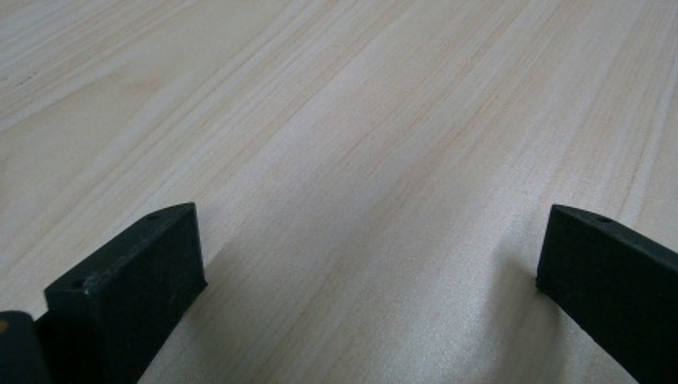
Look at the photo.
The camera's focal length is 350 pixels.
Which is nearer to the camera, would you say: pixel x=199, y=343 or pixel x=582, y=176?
Pixel x=199, y=343

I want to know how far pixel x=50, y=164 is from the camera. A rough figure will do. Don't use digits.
Twelve centimetres

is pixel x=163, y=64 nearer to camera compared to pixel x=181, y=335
Nope

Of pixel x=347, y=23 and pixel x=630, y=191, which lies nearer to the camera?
Pixel x=630, y=191

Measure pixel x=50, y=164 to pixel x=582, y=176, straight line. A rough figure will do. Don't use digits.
Eighteen centimetres

